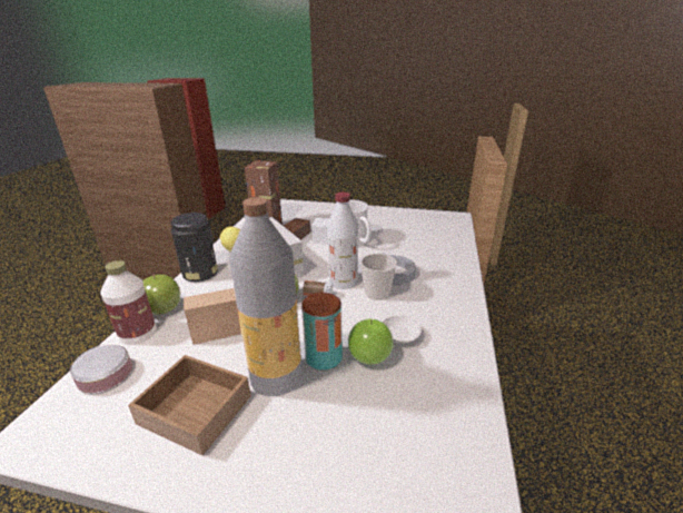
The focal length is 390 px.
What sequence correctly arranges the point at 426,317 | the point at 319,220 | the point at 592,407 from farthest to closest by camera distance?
1. the point at 592,407
2. the point at 319,220
3. the point at 426,317

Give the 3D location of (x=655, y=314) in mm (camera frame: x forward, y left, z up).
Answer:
(2135, -1720, -316)

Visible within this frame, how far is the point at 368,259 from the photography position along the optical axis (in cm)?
86.2

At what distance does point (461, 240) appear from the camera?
3.595 ft

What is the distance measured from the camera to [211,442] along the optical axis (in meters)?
0.544

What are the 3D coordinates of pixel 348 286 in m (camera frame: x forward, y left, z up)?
(0.883, -0.016, -0.068)

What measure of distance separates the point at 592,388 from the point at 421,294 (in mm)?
1314

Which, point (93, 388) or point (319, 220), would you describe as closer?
point (93, 388)

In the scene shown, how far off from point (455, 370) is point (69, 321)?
88.38 inches

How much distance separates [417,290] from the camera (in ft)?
2.878

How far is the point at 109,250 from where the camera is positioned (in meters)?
2.288

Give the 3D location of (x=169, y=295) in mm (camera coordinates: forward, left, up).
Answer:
(780, 344, -78)

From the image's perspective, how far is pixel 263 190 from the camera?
107.3 cm

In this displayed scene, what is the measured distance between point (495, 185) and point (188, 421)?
1.429 m

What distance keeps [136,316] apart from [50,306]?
204.0 centimetres

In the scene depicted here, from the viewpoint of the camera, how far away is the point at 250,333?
56.3 cm

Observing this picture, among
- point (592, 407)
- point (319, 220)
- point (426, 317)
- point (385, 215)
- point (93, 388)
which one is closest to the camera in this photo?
point (93, 388)

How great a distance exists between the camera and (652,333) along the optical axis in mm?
1998

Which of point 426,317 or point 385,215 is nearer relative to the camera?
point 426,317

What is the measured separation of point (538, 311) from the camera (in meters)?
2.173

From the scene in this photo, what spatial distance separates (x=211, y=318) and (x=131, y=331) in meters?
0.149

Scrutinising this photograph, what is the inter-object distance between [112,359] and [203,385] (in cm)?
15.7
